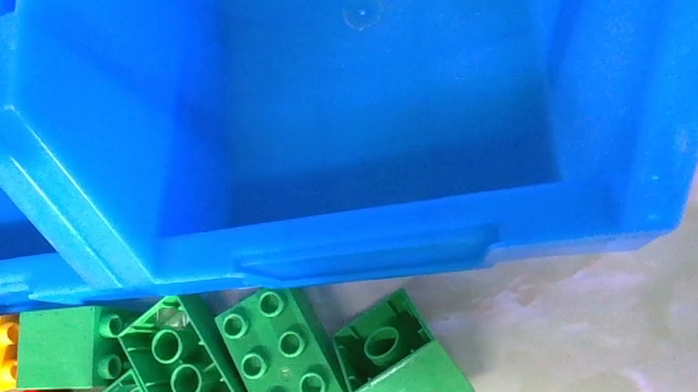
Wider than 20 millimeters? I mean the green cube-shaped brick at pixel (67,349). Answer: yes
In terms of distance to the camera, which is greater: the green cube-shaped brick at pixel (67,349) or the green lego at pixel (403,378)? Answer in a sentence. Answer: It's the green cube-shaped brick.
